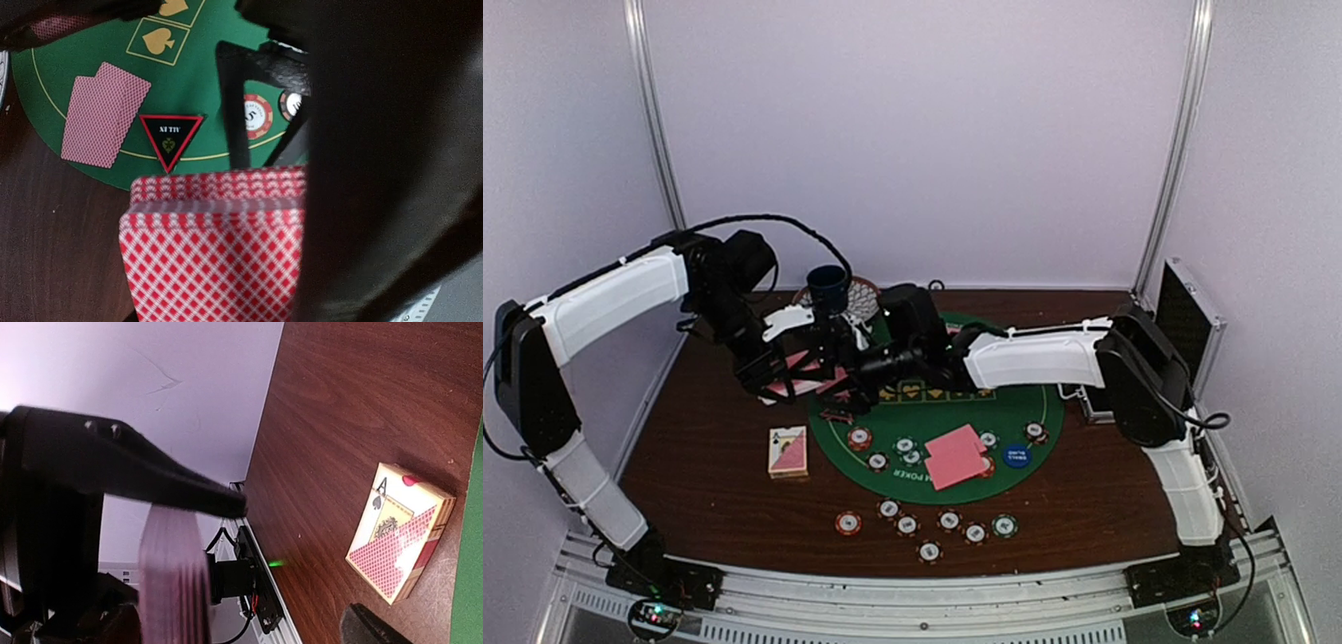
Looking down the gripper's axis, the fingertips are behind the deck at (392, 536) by 3.3 inches.
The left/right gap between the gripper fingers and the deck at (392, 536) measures 4.5 inches right.
